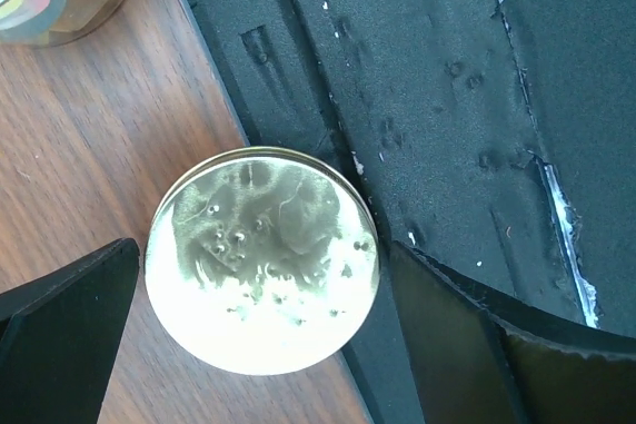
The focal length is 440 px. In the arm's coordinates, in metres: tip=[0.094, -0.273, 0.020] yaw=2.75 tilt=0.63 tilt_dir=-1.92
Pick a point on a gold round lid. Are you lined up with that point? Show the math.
Gold round lid: pixel (261, 259)
Going straight down, the gripper lands at: (263, 251)
Offset right in the image ≈ -0.001 m
Offset up in the image ≈ 0.002 m
Image right, in the arm's axes = (cos(yaw), sin(yaw)) = (cos(2.75), sin(2.75)) = (-0.924, 0.382)
Image up, in the arm's axes = (-sin(yaw), cos(yaw)) = (-0.382, -0.924)
Move = offset right × image right + offset up × image up = -0.001 × (-0.924, 0.382) + 0.002 × (-0.382, -0.924) = (0.000, -0.002) m
New position = tip + move = (0.094, -0.273) + (0.000, -0.002) = (0.094, -0.275) m
Distance to move = √(0.000² + (-0.002)²) = 0.002 m
Lined up (within 0.02 m)? 0.002 < 0.02, so yes
